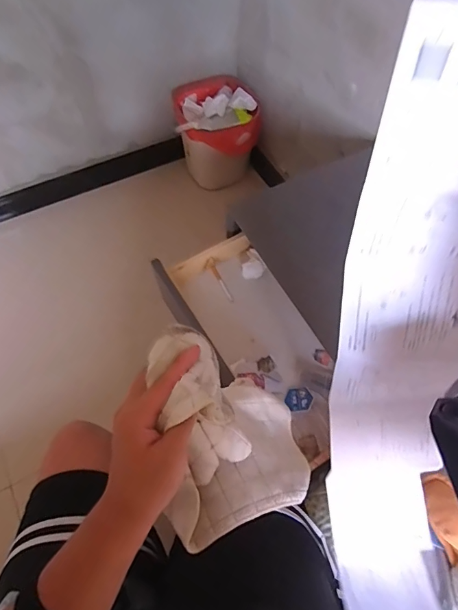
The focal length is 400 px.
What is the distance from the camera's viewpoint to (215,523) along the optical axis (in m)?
0.46

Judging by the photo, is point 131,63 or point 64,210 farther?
point 64,210

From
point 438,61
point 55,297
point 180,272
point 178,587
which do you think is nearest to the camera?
point 438,61

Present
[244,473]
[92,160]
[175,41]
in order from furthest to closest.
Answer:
[92,160]
[175,41]
[244,473]

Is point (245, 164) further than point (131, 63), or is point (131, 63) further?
point (245, 164)

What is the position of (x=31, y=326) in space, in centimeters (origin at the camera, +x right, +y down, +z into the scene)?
(-76.5, 8.4, 156.5)

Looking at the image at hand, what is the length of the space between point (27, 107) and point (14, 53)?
5.58 inches

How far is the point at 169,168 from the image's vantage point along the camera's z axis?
1401mm

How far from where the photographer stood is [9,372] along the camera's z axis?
1.57 metres

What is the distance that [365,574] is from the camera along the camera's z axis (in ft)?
1.56

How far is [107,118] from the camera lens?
1.25 m

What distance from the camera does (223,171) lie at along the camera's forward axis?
1.31 meters

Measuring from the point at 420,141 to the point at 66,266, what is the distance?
4.853ft

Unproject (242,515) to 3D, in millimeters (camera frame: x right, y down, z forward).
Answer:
(15, 241, 460)

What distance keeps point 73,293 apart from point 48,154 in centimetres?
50.8

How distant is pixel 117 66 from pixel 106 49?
0.06m

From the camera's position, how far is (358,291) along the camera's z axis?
27.8cm

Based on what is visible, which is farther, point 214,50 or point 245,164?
point 245,164

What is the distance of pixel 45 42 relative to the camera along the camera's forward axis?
1.03 meters

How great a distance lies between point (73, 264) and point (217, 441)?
1.28m

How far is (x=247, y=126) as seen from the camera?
1.21 m

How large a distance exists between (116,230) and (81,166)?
24.3 centimetres

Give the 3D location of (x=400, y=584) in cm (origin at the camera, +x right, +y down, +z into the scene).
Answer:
(19.8, 32.2, 46.4)
